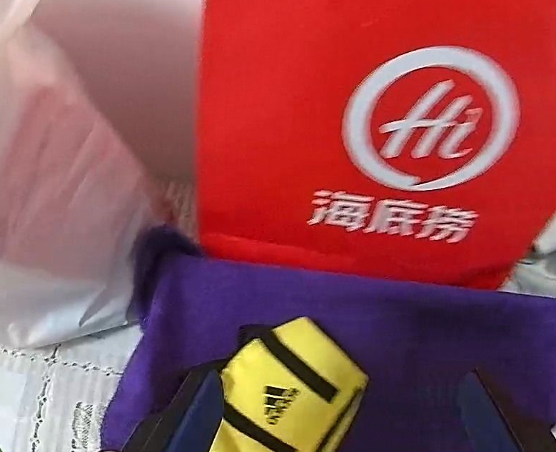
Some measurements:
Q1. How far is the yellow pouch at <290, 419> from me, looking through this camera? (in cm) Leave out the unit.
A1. 22.9

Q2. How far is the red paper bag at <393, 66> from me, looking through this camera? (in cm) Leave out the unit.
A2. 18.0

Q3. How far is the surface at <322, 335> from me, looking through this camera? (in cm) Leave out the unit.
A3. 25.4

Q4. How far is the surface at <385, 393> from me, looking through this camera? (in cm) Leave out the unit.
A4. 25.8

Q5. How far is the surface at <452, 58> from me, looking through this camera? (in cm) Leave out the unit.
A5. 17.4

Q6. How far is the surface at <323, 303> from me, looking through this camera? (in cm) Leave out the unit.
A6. 27.4

